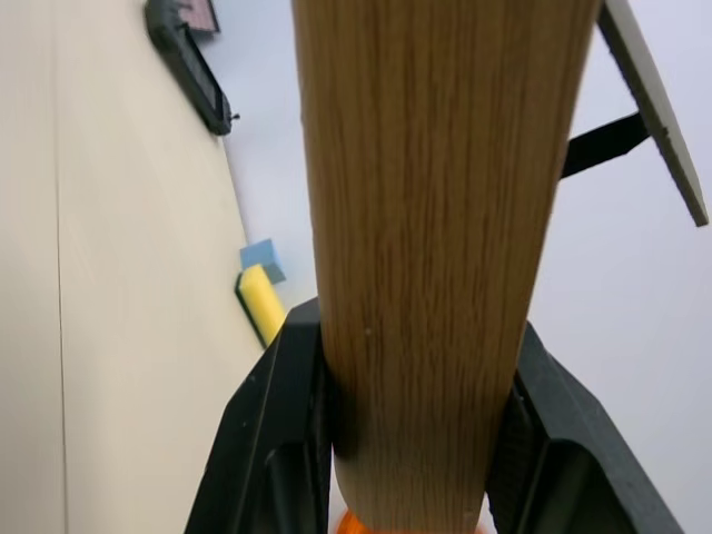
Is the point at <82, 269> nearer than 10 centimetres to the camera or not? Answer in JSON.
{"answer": false}
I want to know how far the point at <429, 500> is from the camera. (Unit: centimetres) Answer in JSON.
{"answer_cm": 7.9}
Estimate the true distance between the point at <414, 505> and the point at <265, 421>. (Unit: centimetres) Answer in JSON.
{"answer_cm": 3.9}
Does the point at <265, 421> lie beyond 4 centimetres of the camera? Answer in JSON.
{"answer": true}
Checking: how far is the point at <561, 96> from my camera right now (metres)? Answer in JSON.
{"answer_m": 0.049}
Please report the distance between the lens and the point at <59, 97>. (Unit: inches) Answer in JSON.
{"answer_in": 10.8}
